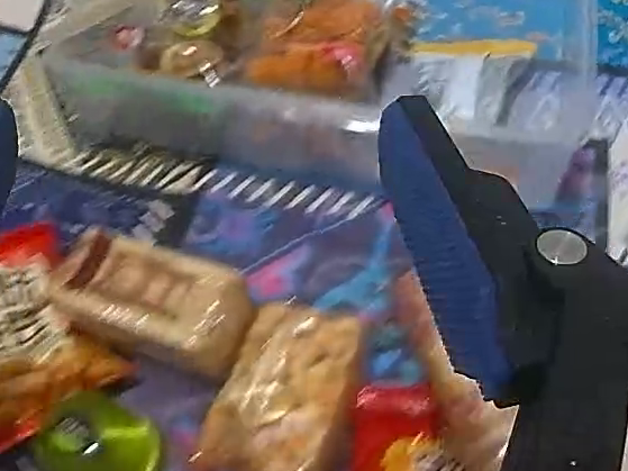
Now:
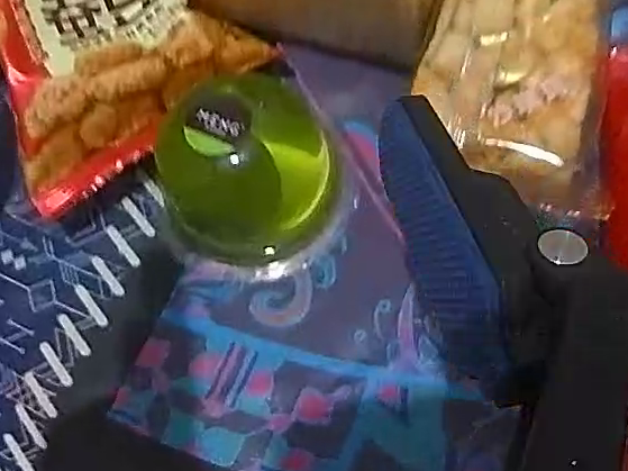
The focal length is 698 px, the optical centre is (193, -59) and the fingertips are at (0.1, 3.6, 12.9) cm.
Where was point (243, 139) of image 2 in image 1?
[90, 441]
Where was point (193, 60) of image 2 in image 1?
[67, 375]
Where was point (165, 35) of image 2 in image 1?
[49, 356]
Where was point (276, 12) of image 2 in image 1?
[129, 346]
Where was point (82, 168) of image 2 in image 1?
out of view
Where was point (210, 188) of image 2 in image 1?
[68, 469]
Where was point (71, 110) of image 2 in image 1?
out of view
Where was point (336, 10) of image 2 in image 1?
[165, 356]
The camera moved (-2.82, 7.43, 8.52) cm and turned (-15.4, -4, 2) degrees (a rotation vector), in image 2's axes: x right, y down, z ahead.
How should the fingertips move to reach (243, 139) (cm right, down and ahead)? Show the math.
In image 1: (90, 441)
Lens distortion: too large to triangulate
Depth by eye ≈ 16.0 cm
Right of the camera ≈ 1.2 cm
Down from the camera ≈ 4.7 cm
Offset = (right, down, depth) - fingertips = (1.2, 4.7, 16.0) - (0.1, 3.6, 12.9) = (1.1, 1.1, 3.1) cm
If I closed now, would that point be between the fingertips? no
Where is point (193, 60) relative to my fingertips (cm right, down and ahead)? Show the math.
In image 1: (67, 375)
Lens distortion: too large to triangulate
Depth by eye ≈ 20.0 cm
Right of the camera = (x - centre x) × depth / focal length = (193 - 193) × 20.0 / 698 = 0.0 cm
Down from the camera = (y - centre y) × depth / focal length = (60 - (-59)) × 20.0 / 698 = 3.4 cm
Offset = (right, down, depth) - fingertips = (0.0, 3.4, 20.0) - (0.1, 3.6, 12.9) = (-0.1, -0.2, 7.1) cm
If I closed now, would that point be between the fingertips? no
